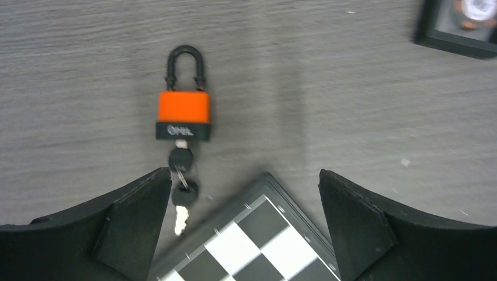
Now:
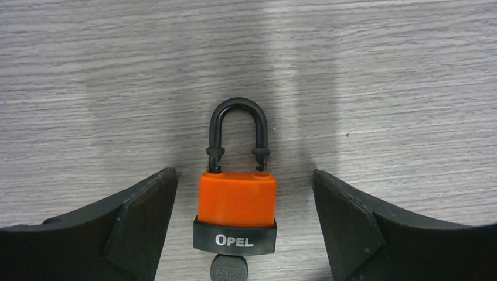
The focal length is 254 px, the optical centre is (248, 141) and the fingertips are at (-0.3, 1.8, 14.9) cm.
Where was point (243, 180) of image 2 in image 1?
[186, 93]
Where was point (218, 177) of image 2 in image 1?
[171, 92]
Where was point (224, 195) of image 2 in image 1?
[174, 103]
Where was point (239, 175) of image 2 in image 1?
[185, 92]
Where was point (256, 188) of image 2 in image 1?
[194, 97]
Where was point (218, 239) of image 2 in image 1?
[170, 130]
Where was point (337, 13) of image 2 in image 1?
out of view
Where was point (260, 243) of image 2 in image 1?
[198, 134]
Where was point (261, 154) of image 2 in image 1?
[199, 80]
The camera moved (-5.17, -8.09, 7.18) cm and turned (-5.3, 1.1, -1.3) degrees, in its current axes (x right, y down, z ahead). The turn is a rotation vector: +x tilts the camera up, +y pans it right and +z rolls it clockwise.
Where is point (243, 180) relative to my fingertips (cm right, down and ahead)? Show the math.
In image 1: (186, 93)
Lens distortion: small
Without the rotation = (186, 93) rotated by (5.3, -1.1, 1.3) degrees = (181, 66)
Disparity in y = 66 - 180 = -114 px
Pixels from centre = 66 - 141 = -75 px
Depth = (focal length * move down - pixels from centre * move ahead) / disparity = (254 * (-8.09) - (-75) * 7.18) / (-114) = (-2054.86 - (-538.5)) / (-114) = -1516.36 / (-114) = 13.3 cm
Right of the camera = (x - centre x) * depth / focal length = (243 - 248) * 13.3 / 254 = -0.3 cm
Down from the camera = (y - centre y) * depth / focal length = (180 - 141) * 13.3 / 254 = 2.0 cm
From the fingertips = (right, down, depth) - fingertips = (-0.3, 2.0, 13.3) - (-0.3, 1.8, 14.9) = (0.0, 0.2, -1.6) cm
If I closed now, would that point be between the fingertips? maybe
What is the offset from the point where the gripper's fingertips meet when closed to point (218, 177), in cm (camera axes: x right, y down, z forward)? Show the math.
In image 1: (171, 92)
Lens distortion: small
Without the rotation = (171, 92) rotated by (5.3, -1.1, 1.3) degrees = (165, 65)
Disparity in y = 65 - 177 = -112 px
Pixels from centre = 65 - 141 = -76 px
Depth = (focal length * move down - pixels from centre * move ahead) / disparity = (254 * (-8.09) - (-76) * 7.18) / (-112) = (-2054.86 - (-545.68)) / (-112) = -1509.18 / (-112) = 13.5 cm
Right of the camera = (x - centre x) * depth / focal length = (218 - 248) * 13.5 / 254 = -1.6 cm
Down from the camera = (y - centre y) * depth / focal length = (177 - 141) * 13.5 / 254 = 1.9 cm
From the fingertips = (right, down, depth) - fingertips = (-1.6, 1.9, 13.5) - (-0.3, 1.8, 14.9) = (-1.3, 0.1, -1.4) cm
If I closed now, would that point be between the fingertips? maybe
